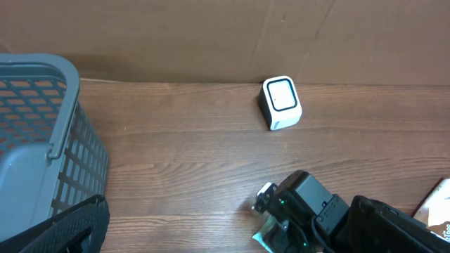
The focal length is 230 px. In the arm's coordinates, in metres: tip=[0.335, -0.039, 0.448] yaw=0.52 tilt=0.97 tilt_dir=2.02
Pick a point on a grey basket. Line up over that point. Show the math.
Grey basket: at (53, 154)
Spot straight below the gripper: (201, 244)
Gap right in the picture ≈ -0.202 m
Gap up in the picture ≈ 0.090 m
Picture right, in the arm's axes = (cos(yaw), sin(yaw)) = (cos(0.52), sin(0.52)) = (0.868, 0.497)
Picture up, in the arm's axes = (-sin(yaw), cos(yaw)) = (-0.497, 0.868)
Move = gap right * picture right + gap up * picture up = -0.202 * (0.868, 0.497) + 0.090 * (-0.497, 0.868) = (-0.220, -0.022) m
New position = tip + move = (0.335, -0.039) + (-0.220, -0.022) = (0.115, -0.061) m
Length of the move = sqrt((-0.220)^2 + (-0.022)^2) = 0.221 m
Lined up already (within 0.02 m)? 0.221 >= 0.02, so no
